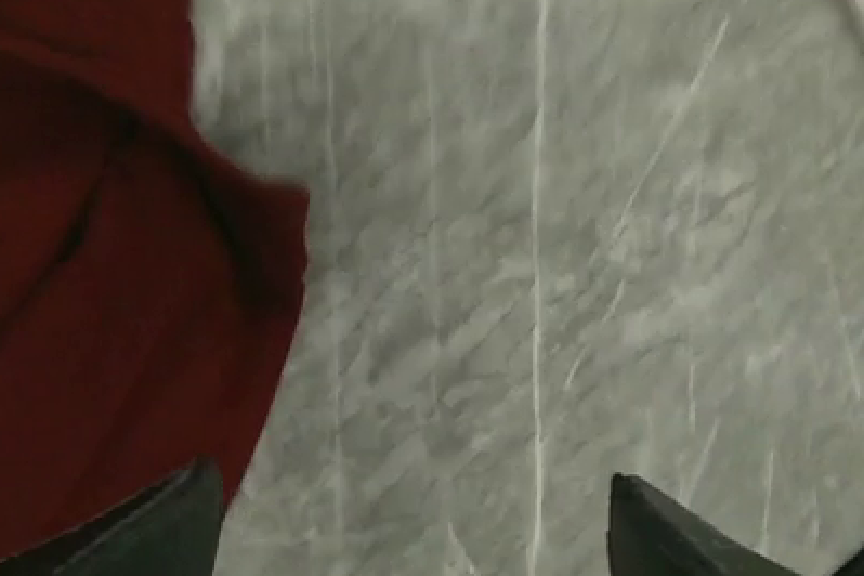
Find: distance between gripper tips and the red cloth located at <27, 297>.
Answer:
98 millimeters.
